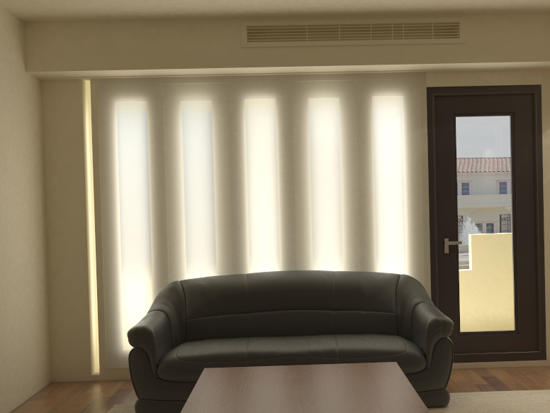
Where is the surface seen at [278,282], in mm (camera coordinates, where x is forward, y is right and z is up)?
(5072, 33, -616)

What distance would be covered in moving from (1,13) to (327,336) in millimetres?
3429

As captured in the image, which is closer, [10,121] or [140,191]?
[10,121]

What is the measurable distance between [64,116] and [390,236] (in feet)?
9.81

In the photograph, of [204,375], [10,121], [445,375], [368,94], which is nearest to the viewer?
[204,375]

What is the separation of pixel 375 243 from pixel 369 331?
814 millimetres

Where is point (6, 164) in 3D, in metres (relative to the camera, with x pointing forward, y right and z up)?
(4.80, -2.00, 0.31)

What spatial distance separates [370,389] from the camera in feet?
10.8

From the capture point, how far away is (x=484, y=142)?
5.47 metres

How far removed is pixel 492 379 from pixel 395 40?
2.88m

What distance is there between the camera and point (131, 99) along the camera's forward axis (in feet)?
17.9

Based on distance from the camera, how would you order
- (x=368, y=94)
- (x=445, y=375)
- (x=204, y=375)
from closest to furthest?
(x=204, y=375)
(x=445, y=375)
(x=368, y=94)

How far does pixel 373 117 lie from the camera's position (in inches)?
213

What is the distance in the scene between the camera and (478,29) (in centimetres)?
511

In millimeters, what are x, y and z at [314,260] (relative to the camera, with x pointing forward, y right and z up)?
(5430, 342, -470)

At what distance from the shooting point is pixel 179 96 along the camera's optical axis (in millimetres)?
5462

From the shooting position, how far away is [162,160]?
5464 millimetres

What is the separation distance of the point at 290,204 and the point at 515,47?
2.28 meters

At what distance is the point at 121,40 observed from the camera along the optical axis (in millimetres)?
5189

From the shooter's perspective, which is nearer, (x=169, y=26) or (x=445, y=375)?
(x=445, y=375)

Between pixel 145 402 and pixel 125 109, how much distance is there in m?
2.45

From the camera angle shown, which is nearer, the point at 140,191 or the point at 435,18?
the point at 435,18

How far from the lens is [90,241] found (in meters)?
5.59
